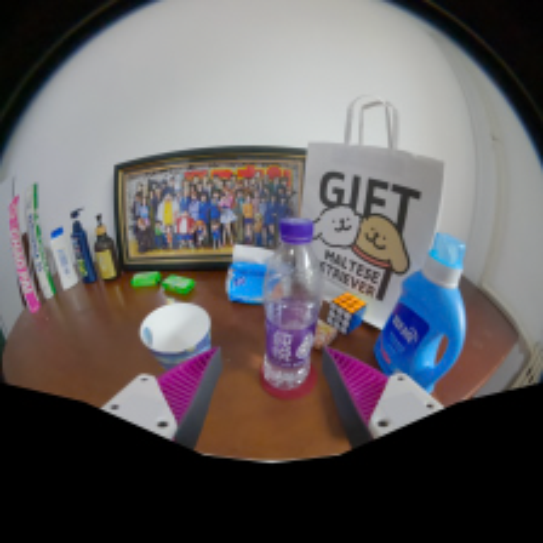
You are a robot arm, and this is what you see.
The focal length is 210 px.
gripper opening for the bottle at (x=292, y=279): 5.7 centimeters
